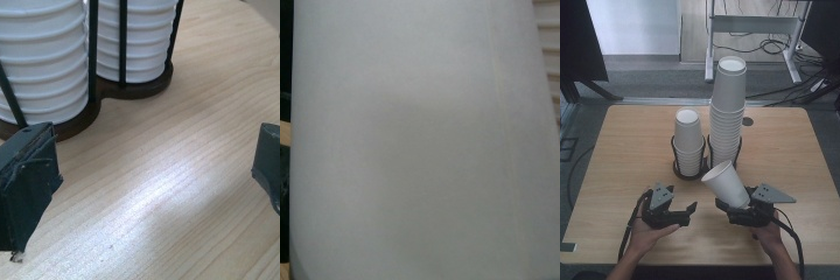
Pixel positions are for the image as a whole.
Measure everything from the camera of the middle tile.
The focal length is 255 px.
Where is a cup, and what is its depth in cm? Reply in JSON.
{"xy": [420, 145], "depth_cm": 5.8}
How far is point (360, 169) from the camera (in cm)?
6.0
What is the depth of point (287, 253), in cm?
7.6
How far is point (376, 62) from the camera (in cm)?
6.1
